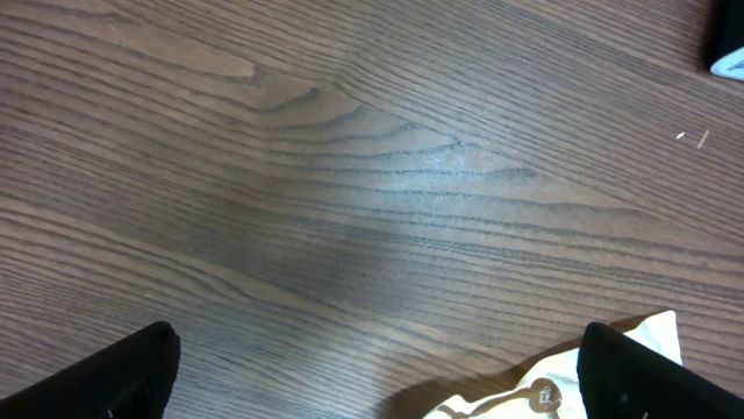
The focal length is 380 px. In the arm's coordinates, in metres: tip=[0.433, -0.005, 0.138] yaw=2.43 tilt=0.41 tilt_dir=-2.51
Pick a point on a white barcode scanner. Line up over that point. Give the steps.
White barcode scanner: pixel (724, 57)
Where the gripper would land: (350, 250)
Gap right in the picture ≈ 0.230 m
Gap up in the picture ≈ 0.123 m
Picture right, in the arm's axes = (cos(yaw), sin(yaw)) = (cos(2.43), sin(2.43)) = (-0.757, 0.653)
Picture up, in the arm's axes = (-sin(yaw), cos(yaw)) = (-0.653, -0.757)
Move = gap right × picture right + gap up × picture up = 0.230 × (-0.757, 0.653) + 0.123 × (-0.653, -0.757) = (-0.254, 0.057) m
New position = tip + move = (0.433, -0.005) + (-0.254, 0.057) = (0.179, 0.052) m
Length of the move = √((-0.254)² + 0.057²) = 0.260 m
Already lined up (within 0.02 m)? 0.260 ≥ 0.02, so no
